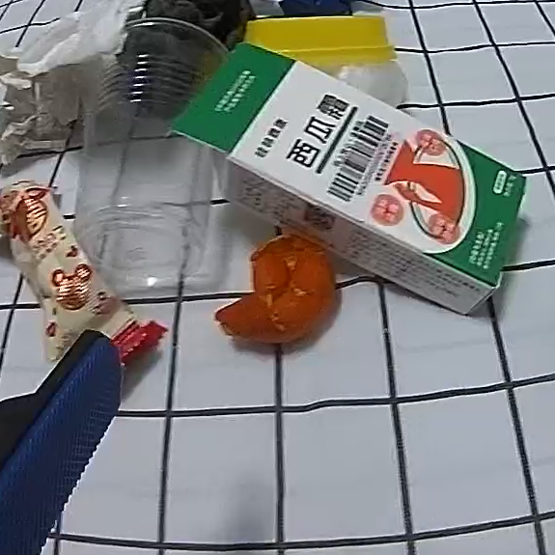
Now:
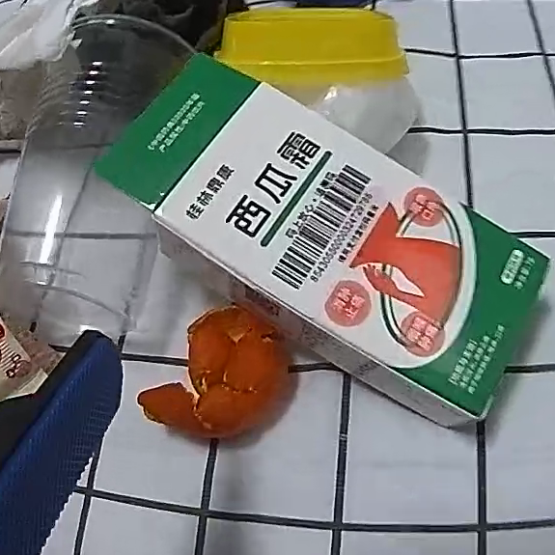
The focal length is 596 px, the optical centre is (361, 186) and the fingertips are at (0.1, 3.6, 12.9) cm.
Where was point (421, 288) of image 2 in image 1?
[437, 197]
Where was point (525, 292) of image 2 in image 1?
[512, 201]
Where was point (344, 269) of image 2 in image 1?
[380, 186]
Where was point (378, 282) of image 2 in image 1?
[406, 194]
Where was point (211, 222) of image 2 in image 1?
[276, 159]
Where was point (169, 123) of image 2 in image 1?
[229, 91]
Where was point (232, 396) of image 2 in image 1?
[298, 299]
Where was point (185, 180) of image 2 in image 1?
[250, 130]
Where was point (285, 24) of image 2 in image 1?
[295, 25]
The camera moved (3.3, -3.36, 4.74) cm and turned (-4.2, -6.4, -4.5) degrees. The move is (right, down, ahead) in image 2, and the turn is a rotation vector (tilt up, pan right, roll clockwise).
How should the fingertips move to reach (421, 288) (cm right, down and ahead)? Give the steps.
In image 1: (437, 197)
Lens distortion: small
Without the rotation = (437, 197) rotated by (4.2, 6.4, 4.5) degrees = (507, 162)
Shift in y = 162 − 288 = -126 px
Pixels from centre = 162 − 186 = -24 px
Depth = (focal length × move down − pixels from centre × move ahead) ÷ shift = (596 × (-3.36) − (-24) × 4.74) ÷ (-126) = (-2002.56 − (-113.76)) ÷ (-126) = -1888.8 ÷ (-126) = 15.0 cm
Right of the camera = (x − centre x) × depth ÷ focal length = (421 − 361) × 15.0 ÷ 596 = 1.5 cm
Down from the camera = (y − centre y) × depth ÷ focal length = (288 − 186) × 15.0 ÷ 596 = 2.6 cm
From the fingertips = (right, down, depth) − fingertips = (1.5, 2.6, 15.0) − (0.1, 3.6, 12.9) = (1.4, -1.0, 2.1) cm
Would the fingertips close on that exact spot? no
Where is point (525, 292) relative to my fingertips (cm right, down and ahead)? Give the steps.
In image 1: (512, 201)
Lens distortion: small
Without the rotation = (512, 201) rotated by (4.2, 6.4, 4.5) degrees = (585, 172)
Shift in y = 172 − 292 = -120 px
Pixels from centre = 172 − 186 = -14 px
Depth = (focal length × move down − pixels from centre × move ahead) ÷ shift = (596 × (-3.36) − (-14) × 4.74) ÷ (-120) = (-2002.56 − (-66.36)) ÷ (-120) = -1936.2 ÷ (-120) = 16.1 cm
Right of the camera ≈ 4.6 cm
Down from the camera ≈ 3.0 cm
From the fingertips = (right, down, depth) − fingertips = (4.6, 3.0, 16.1) − (0.1, 3.6, 12.9) = (4.5, -0.6, 3.2) cm
Would the fingertips close on that exact spot? no
